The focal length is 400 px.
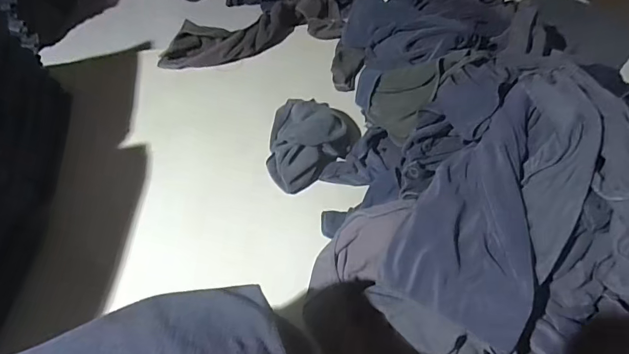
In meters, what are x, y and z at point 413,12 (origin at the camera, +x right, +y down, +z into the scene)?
(0.220, -0.365, 0.895)

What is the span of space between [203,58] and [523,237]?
0.82m

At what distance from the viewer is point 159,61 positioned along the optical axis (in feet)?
3.31

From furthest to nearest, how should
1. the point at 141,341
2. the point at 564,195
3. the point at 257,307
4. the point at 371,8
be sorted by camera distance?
the point at 371,8 → the point at 564,195 → the point at 257,307 → the point at 141,341

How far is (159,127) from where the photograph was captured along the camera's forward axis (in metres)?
0.88

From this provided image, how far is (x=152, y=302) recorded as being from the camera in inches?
15.52

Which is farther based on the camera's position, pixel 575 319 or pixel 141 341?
pixel 575 319

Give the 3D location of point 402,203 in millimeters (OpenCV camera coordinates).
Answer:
(141, 43, 649)

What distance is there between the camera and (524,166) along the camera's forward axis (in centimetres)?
57.8

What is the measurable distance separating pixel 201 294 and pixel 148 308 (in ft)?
0.17

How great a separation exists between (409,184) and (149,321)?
0.45 meters

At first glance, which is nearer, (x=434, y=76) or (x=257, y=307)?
(x=257, y=307)

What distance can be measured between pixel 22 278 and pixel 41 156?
8.74 inches

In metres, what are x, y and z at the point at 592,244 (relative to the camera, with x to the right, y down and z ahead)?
(0.382, 0.093, 0.554)

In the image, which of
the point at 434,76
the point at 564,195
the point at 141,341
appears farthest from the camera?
the point at 434,76

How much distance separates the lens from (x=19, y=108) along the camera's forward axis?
741 mm

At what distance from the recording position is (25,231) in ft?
2.10

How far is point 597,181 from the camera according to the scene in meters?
0.53

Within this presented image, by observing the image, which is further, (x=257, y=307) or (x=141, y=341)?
(x=257, y=307)

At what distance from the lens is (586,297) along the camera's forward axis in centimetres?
53.9

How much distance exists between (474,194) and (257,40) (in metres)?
0.68

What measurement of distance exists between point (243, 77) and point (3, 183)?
1.840 ft

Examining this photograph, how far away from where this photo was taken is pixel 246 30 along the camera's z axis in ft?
3.37
